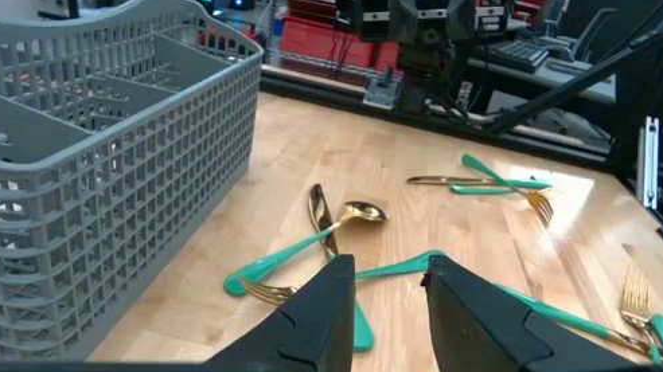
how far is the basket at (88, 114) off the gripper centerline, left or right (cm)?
23.0 cm left
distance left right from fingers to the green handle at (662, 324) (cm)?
26.0 cm right
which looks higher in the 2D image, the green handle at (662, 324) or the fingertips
the fingertips
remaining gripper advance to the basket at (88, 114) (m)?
0.258 m
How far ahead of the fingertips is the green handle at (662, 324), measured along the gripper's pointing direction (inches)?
8.9 in
